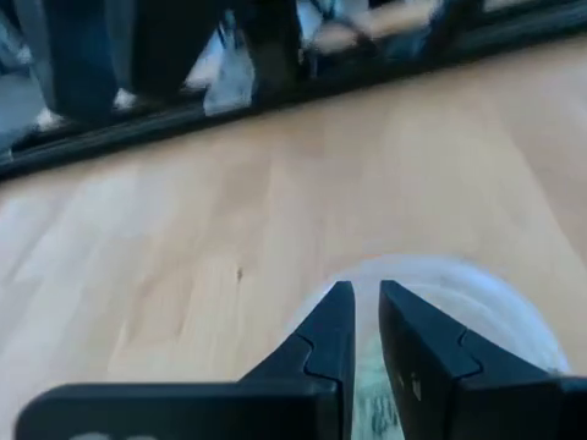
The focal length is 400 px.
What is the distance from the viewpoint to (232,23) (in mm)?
371

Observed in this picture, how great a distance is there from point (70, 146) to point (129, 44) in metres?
0.44

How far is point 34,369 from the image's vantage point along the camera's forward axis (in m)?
0.27

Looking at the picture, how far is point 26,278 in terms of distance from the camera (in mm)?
344

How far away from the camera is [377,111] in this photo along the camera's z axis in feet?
1.16

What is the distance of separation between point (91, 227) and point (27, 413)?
14.26 inches

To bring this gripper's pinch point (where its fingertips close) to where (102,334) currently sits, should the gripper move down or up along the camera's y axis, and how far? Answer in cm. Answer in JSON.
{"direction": "down", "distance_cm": 5.6}

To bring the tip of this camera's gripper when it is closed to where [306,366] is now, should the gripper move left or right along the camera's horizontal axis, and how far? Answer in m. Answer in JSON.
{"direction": "left", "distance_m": 0.017}

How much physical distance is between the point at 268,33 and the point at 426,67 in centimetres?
15.0

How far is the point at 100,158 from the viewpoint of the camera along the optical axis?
0.45 metres

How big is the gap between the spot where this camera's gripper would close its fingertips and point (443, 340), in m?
0.04

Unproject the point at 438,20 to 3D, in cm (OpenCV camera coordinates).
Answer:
(13.2, -18.2, 35.1)

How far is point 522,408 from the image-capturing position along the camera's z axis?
1.57 inches

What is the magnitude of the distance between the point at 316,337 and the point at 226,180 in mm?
290

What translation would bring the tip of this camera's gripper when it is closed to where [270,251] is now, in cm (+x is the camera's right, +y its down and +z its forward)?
(-3.4, 0.1, 16.9)

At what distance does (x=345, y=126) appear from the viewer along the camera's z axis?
352 mm

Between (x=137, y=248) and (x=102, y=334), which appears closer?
(x=102, y=334)

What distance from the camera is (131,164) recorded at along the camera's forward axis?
0.42 metres

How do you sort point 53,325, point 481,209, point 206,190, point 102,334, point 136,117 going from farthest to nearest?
point 136,117 → point 206,190 → point 53,325 → point 102,334 → point 481,209

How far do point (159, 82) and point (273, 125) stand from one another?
1.050ft

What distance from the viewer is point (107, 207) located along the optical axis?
1.251 ft

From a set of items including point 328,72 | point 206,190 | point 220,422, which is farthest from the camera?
point 328,72

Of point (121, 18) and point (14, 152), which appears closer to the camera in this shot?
point (121, 18)

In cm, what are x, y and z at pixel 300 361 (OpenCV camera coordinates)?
(0.1, 2.3, 6.4)

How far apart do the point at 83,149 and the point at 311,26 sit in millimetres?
277

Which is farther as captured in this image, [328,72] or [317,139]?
[328,72]

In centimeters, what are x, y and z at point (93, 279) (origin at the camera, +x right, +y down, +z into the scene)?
(-15.3, 4.6, 31.5)
